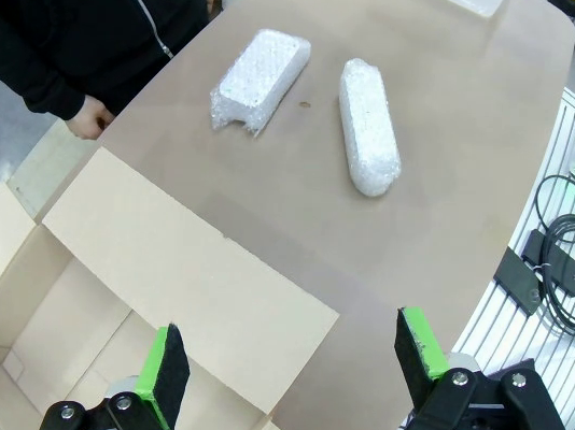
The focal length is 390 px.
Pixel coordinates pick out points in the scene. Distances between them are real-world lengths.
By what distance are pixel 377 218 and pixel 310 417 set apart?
269mm

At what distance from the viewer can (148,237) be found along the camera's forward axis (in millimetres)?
396

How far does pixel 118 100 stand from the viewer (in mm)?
700

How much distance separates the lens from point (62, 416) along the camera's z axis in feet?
0.260

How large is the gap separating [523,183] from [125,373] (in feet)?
2.046

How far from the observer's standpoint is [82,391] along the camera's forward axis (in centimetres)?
43.7

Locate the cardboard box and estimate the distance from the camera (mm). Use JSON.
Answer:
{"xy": [184, 266], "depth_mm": 386}

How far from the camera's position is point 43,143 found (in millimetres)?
1596

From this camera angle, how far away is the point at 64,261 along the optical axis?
48.0 cm

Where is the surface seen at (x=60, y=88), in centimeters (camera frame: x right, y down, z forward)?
(-39.1, -22.2, 57.1)

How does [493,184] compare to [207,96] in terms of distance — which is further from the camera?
[207,96]

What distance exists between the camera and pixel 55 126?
161.6cm

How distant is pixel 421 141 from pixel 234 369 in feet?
1.310

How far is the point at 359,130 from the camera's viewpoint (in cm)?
46.0

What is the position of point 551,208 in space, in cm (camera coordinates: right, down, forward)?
(52.5, -1.4, 64.7)

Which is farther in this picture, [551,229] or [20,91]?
[551,229]

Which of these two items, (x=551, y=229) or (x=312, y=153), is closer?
(x=312, y=153)

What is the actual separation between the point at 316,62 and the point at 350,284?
34.6cm
